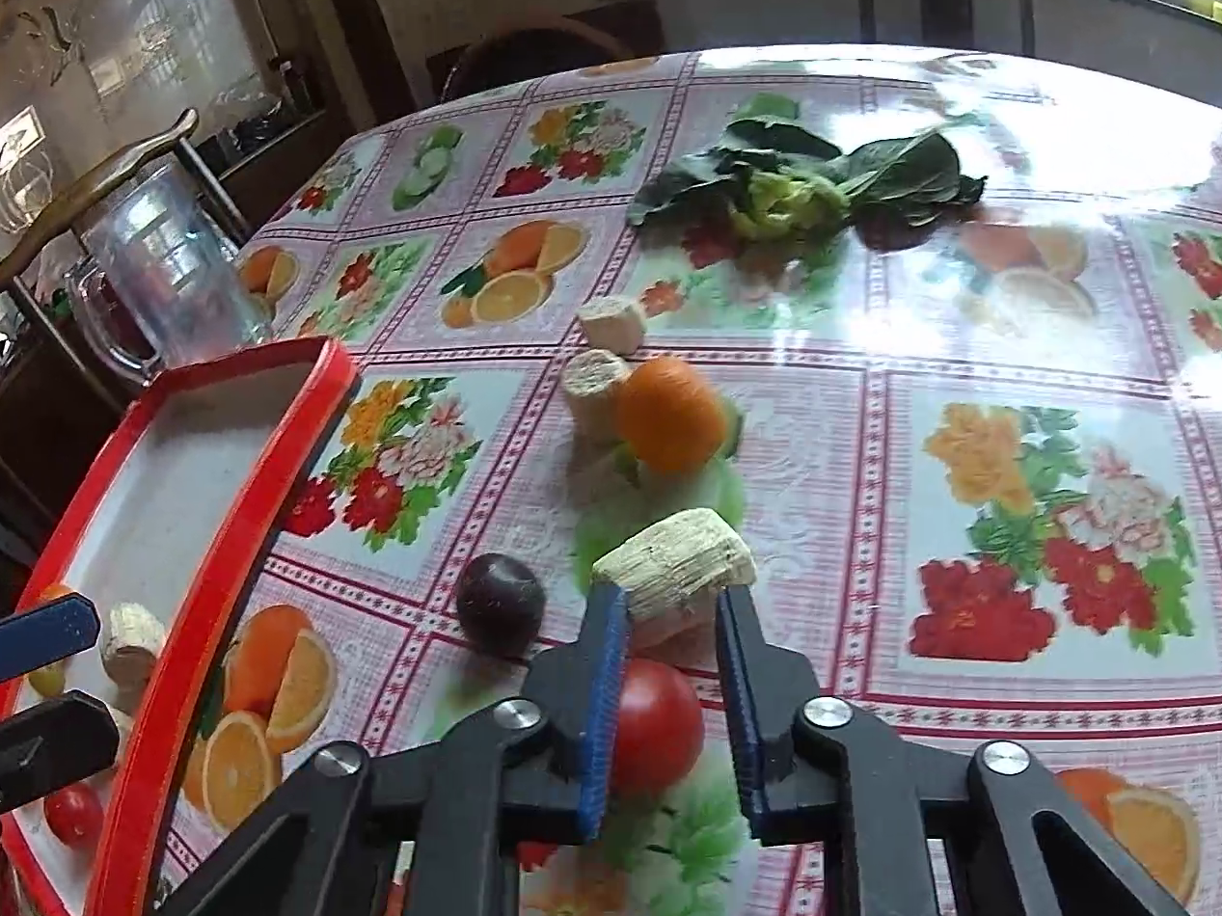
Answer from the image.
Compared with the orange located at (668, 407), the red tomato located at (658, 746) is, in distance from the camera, closer.
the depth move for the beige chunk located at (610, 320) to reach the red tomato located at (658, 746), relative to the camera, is closer
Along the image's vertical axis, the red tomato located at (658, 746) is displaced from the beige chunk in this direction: down.
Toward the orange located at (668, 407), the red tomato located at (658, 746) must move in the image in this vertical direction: up.
